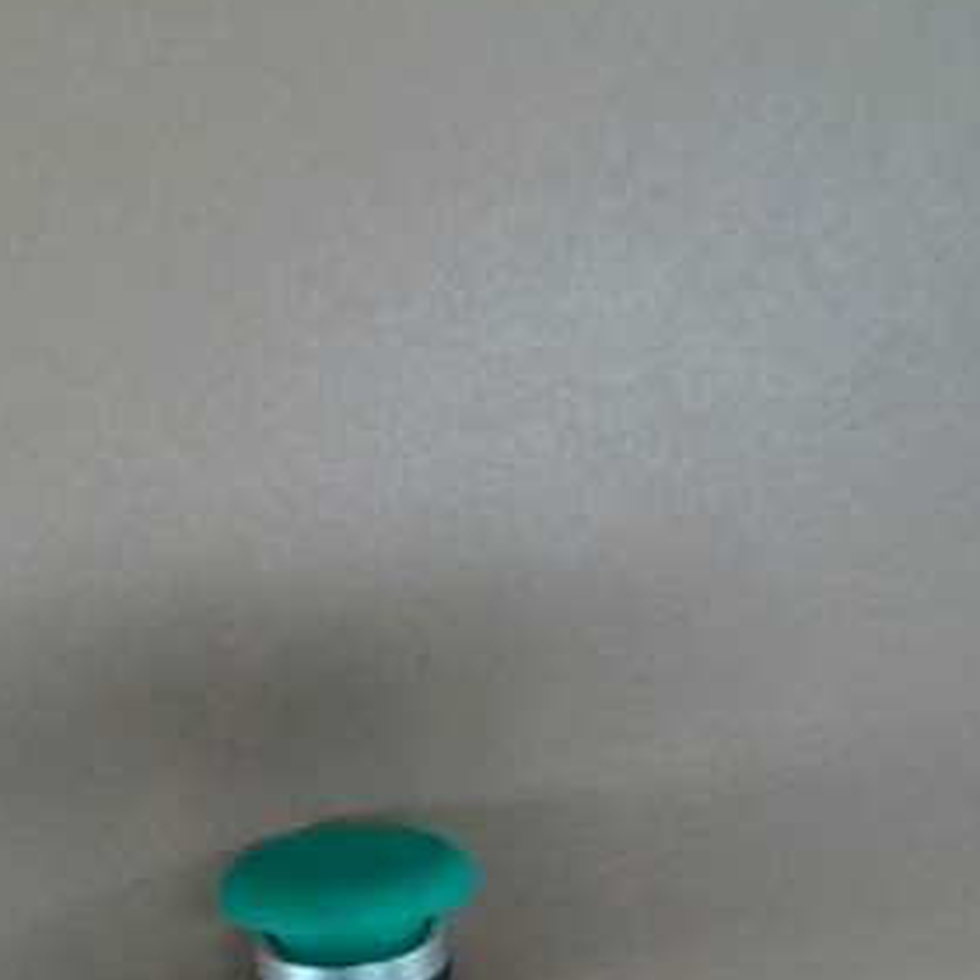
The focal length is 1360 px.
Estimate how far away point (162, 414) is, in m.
0.215
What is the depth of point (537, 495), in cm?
21.8
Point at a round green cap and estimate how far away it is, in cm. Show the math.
Position in the image: (341, 894)
Opposite edges: (218, 894), (467, 894)
Apparent size = 467 - 218 = 249 px
Real size ≈ 3.8 cm
Depth = focal length * real size / apparent size = 1360 * 3.8 / 249 = 20.8 cm
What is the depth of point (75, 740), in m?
0.222
